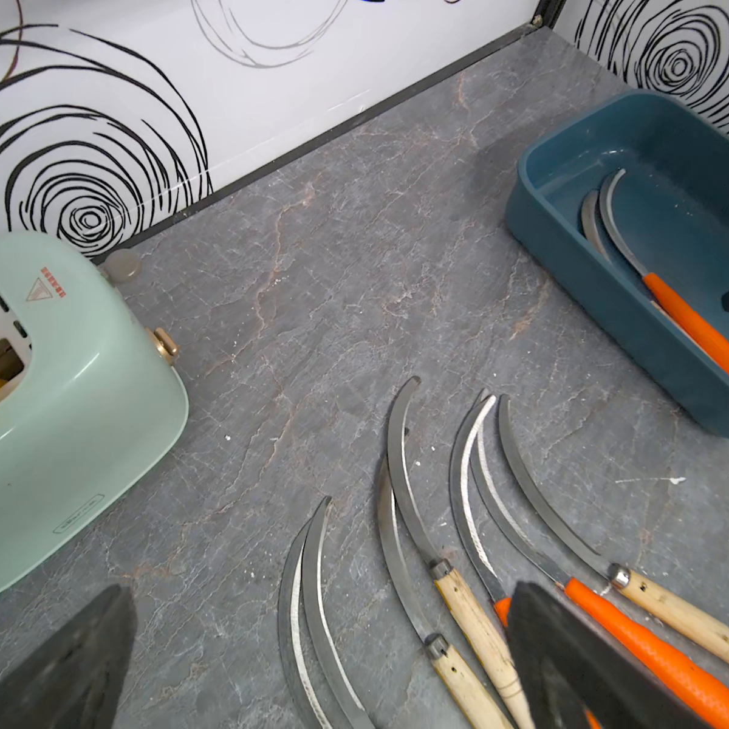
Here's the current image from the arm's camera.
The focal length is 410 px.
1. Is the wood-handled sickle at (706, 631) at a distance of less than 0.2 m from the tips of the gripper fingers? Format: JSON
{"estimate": false}
